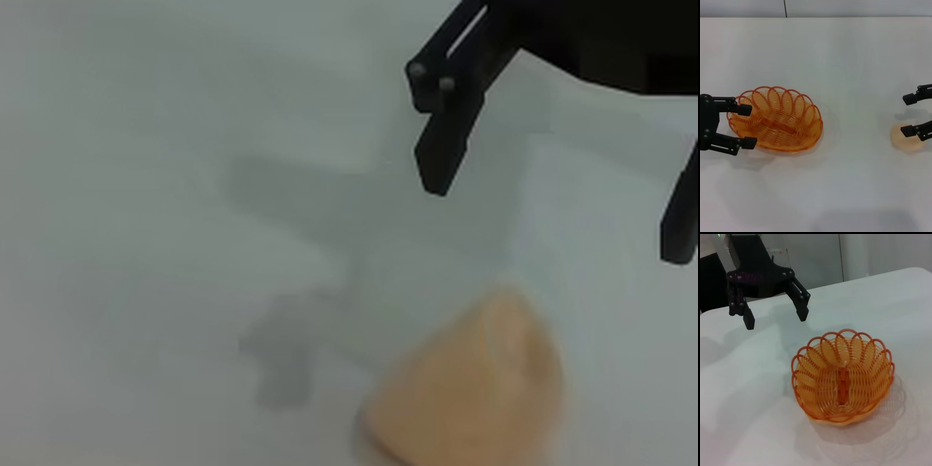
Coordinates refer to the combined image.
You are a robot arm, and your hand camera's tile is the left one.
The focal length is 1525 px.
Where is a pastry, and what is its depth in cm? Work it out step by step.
Pixel: (473, 388)
Opposite edges: (421, 343), (539, 460)
Apparent size = √((539 - 421)² + (460 - 343)²) = 166 px
Physical size ≈ 5.3 cm
Distance from the camera = focal length · physical size / apparent size = 1525 · 5.3 / 166 = 48.7 cm
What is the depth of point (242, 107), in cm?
65.8
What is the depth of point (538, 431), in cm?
47.9
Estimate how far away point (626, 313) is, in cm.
57.4
